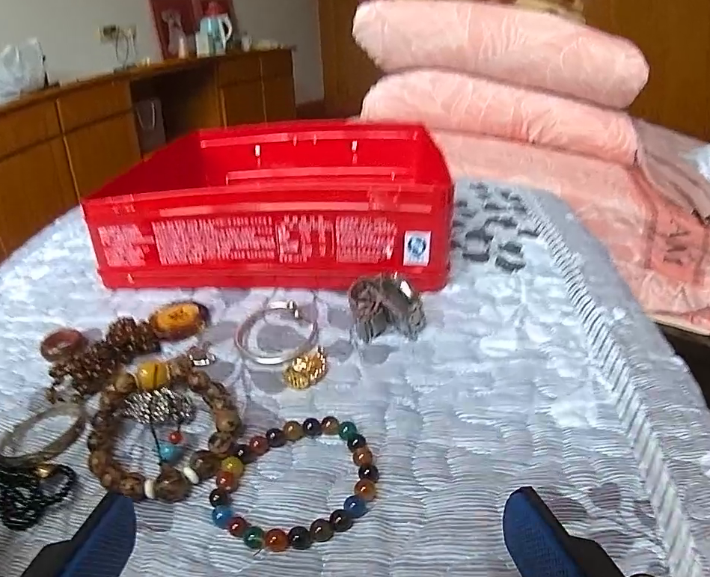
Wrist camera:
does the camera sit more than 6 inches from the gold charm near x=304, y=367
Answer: yes
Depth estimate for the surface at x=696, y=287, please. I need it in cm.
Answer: 67.6 centimetres
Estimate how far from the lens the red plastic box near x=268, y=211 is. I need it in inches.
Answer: 10.5 inches
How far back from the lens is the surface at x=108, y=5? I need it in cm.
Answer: 187.2 centimetres
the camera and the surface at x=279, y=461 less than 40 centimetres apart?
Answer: yes
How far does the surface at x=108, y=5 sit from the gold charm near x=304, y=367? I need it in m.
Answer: 2.626 metres
